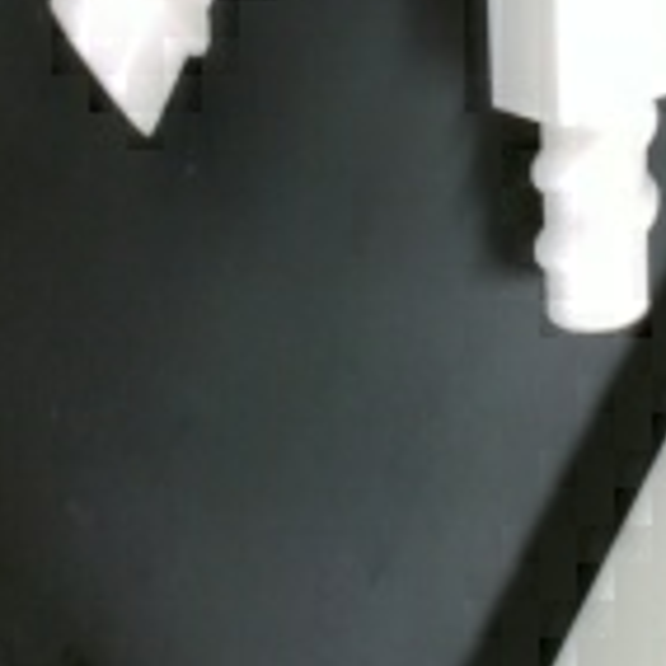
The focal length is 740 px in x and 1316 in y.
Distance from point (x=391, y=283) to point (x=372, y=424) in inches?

Approx. 0.7 in.

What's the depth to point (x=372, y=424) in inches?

Approx. 6.4 in.

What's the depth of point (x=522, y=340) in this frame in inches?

Approx. 6.6 in.

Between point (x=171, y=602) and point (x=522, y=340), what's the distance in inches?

Approx. 3.3 in.

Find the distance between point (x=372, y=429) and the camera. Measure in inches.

Approx. 6.4 in.

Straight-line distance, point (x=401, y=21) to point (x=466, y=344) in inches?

Approx. 1.7 in.

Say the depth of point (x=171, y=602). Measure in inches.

Approx. 6.2 in.

